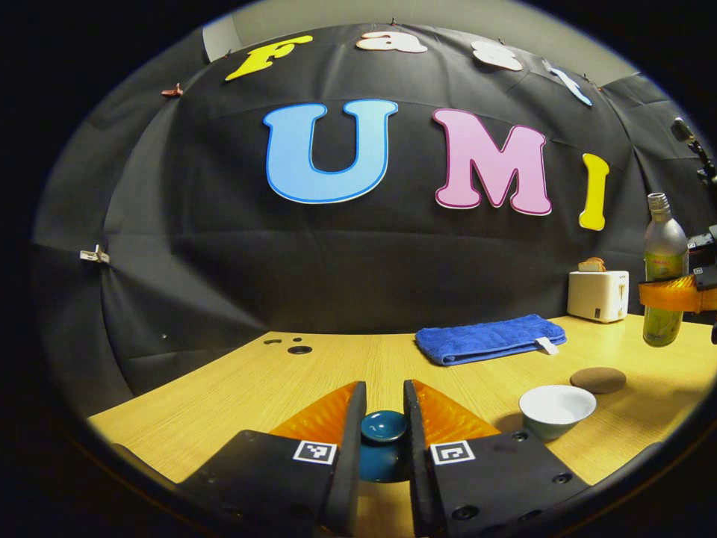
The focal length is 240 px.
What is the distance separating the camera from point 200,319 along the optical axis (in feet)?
1.872

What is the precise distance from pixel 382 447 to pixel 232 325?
64.8cm

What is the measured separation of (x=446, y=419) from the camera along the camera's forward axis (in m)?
0.082

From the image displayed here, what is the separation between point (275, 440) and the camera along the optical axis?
0.200 feet

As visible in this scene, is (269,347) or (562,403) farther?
(269,347)

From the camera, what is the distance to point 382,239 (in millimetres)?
553

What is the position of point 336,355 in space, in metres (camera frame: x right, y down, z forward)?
(-0.049, 0.203, 0.467)

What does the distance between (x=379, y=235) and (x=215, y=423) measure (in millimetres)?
515

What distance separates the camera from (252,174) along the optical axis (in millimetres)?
518

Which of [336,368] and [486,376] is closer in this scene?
[486,376]

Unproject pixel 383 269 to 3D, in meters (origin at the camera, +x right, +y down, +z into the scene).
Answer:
(0.060, 0.001, 0.571)

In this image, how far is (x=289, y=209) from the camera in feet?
1.772

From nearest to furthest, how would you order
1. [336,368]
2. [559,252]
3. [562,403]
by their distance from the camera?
1. [562,403]
2. [336,368]
3. [559,252]

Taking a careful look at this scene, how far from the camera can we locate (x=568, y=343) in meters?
0.352

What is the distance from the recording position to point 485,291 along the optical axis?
0.572 m

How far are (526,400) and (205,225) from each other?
2.470 feet

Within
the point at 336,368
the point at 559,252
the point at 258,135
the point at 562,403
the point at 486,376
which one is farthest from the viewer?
the point at 559,252

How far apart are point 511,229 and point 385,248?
1.129 ft

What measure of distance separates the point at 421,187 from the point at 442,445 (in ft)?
1.827

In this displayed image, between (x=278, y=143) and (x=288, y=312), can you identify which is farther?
(x=288, y=312)

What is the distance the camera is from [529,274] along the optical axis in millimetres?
555

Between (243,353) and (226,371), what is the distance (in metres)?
0.106

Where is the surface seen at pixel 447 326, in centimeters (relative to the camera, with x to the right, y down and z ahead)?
(23.9, 17.7, 60.1)
